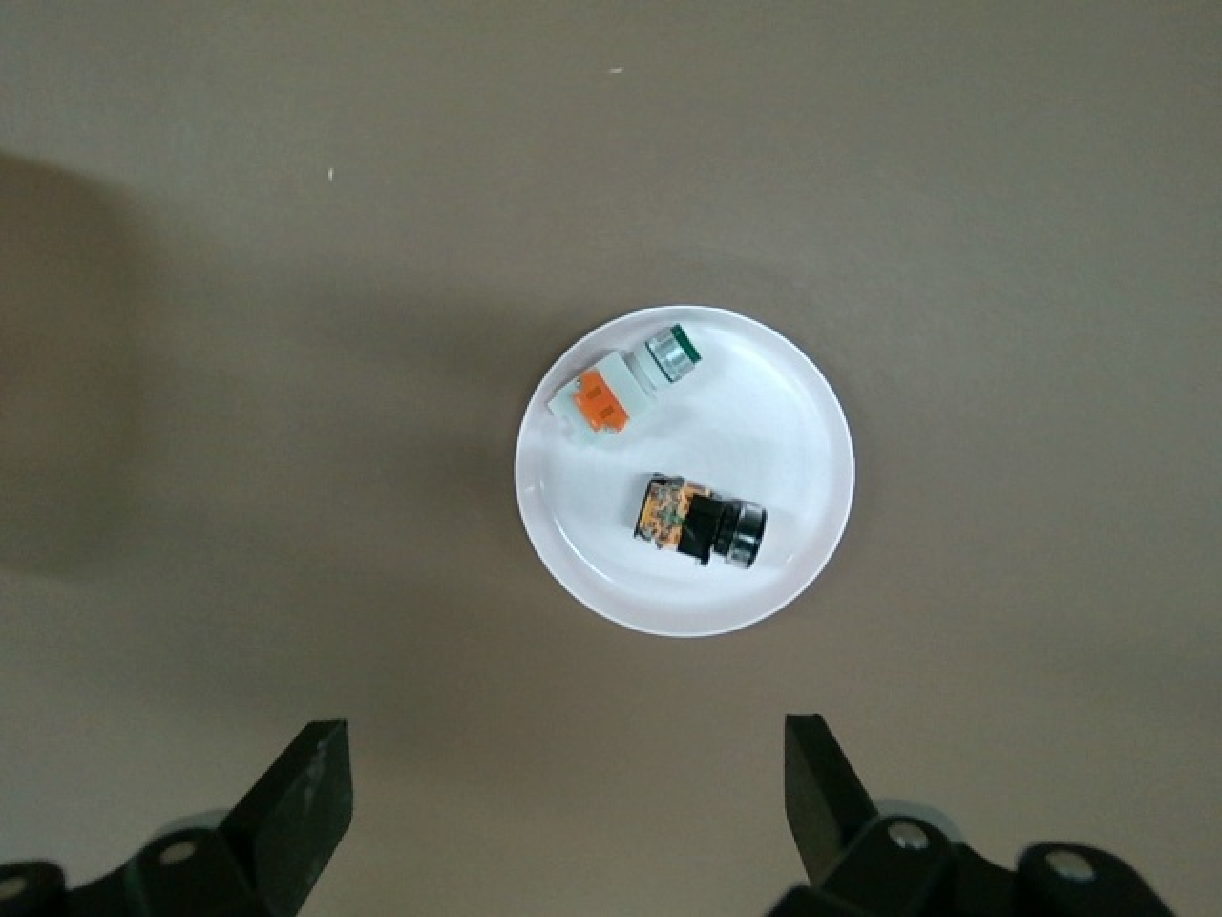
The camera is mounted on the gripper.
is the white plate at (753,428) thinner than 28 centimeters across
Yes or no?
Yes.
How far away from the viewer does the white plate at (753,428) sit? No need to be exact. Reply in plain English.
The white plate at (753,428) lies at roughly 41 centimeters from the camera.
